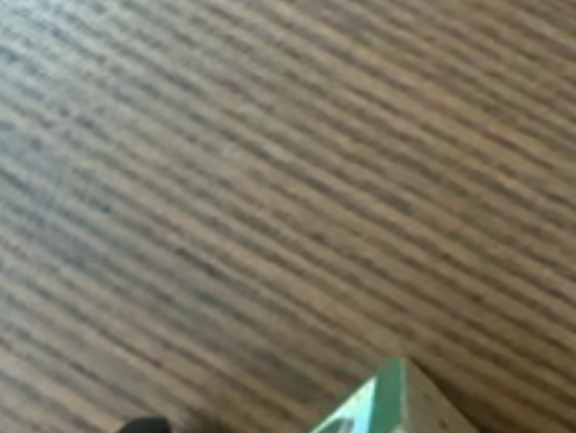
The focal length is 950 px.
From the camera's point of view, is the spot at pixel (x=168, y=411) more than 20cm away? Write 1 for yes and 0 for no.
0
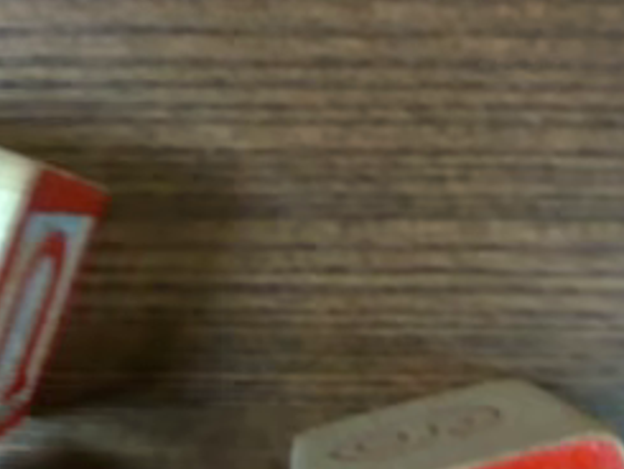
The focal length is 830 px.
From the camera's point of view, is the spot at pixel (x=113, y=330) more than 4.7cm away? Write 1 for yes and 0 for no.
1
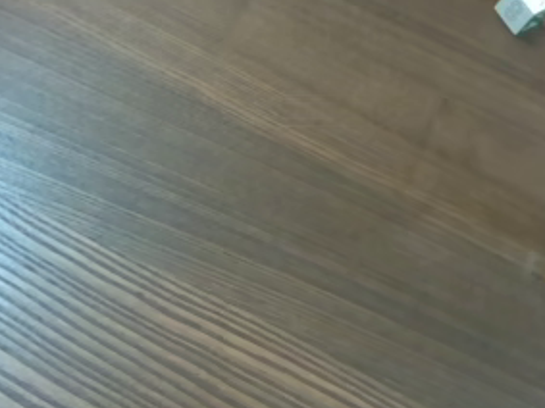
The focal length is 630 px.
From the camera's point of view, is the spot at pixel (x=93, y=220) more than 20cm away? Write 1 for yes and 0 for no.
1
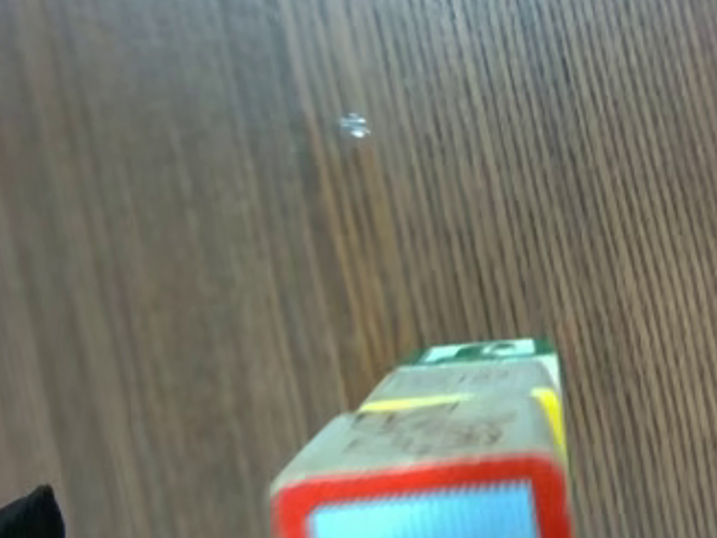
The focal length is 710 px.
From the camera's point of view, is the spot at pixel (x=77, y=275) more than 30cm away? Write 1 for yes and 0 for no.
0
